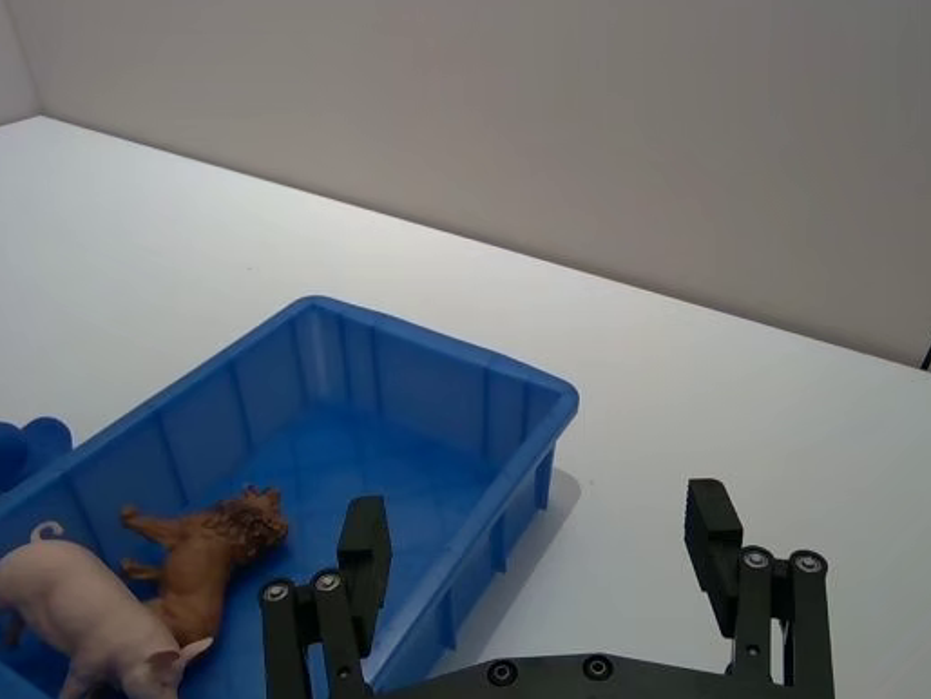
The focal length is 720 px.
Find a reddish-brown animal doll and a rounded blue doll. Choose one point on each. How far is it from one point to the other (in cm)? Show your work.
Reddish-brown animal doll: pixel (212, 545), depth ≈ 31.7 cm
Rounded blue doll: pixel (6, 450), depth ≈ 35.6 cm
Gap in the image plane ≈ 12.6 cm
Depth gap = 35.6 - 31.7 = 3.9 cm
Distance = sqrt(gap in the image plane^2 + depth gap^2) = sqrt(12.6^2 + 3.9^2) = 13.2 cm
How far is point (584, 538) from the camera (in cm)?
37.0
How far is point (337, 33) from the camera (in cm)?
59.3
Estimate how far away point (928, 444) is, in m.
0.434
